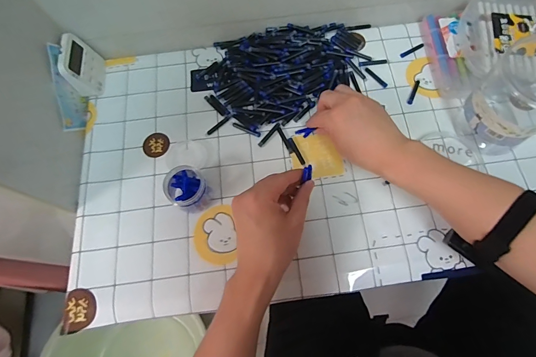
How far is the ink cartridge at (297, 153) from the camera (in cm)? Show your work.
Opposite edges: (288, 138), (303, 165)
Actual size ≈ 4.7 cm
Apparent size = √((303 − 288)² + (165 − 138)²) = 31 px
Focal length ≈ 340 px
Depth = focal length × actual size ÷ apparent size = 340 × 4.7 ÷ 31 = 51.5 cm
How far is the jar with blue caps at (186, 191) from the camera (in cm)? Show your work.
Opposite edges: (163, 188), (209, 188)
Actual size ≈ 6.2 cm
Apparent size = 209 − 163 = 46 px
Depth = focal length × actual size ÷ apparent size = 340 × 6.2 ÷ 46 = 45.8 cm
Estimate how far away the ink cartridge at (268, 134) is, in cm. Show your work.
Opposite edges: (279, 123), (259, 146)
Actual size ≈ 4.6 cm
Apparent size = √((279 − 259)² + (146 − 123)²) = 30 px
Depth = focal length × actual size ÷ apparent size = 340 × 4.6 ÷ 30 = 52.1 cm
